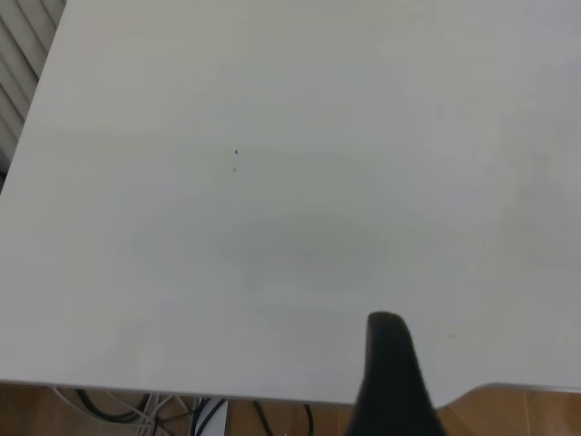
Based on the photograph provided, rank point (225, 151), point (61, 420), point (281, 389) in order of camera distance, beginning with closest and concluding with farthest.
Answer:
point (281, 389), point (225, 151), point (61, 420)

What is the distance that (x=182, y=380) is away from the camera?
0.47 m

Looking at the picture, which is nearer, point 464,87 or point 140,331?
point 140,331

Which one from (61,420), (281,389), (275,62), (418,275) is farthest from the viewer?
(61,420)

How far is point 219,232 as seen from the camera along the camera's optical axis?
1.742ft

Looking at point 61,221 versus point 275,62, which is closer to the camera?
point 61,221

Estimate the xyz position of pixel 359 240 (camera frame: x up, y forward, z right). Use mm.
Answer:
(-15, 524, 60)

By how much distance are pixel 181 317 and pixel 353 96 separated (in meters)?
0.29

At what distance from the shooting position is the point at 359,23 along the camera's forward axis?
64.1 centimetres

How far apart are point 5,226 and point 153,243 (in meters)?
0.15

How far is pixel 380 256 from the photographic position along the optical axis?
20.34 inches

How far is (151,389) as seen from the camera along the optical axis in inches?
18.59

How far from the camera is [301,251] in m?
0.52

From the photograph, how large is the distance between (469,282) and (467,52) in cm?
26.9

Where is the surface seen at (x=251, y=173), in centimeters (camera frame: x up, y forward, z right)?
(5.2, 55.9, -4.5)

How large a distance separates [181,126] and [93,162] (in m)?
0.10

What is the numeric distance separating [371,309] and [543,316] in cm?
14.8

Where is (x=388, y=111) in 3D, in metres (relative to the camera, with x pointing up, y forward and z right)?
(0.120, 0.587, 0.096)

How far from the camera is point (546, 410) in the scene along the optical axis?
1330mm

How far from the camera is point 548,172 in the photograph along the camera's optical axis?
55.0cm

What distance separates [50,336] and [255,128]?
27.8 centimetres

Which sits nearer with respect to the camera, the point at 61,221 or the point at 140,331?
the point at 140,331

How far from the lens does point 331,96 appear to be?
597mm
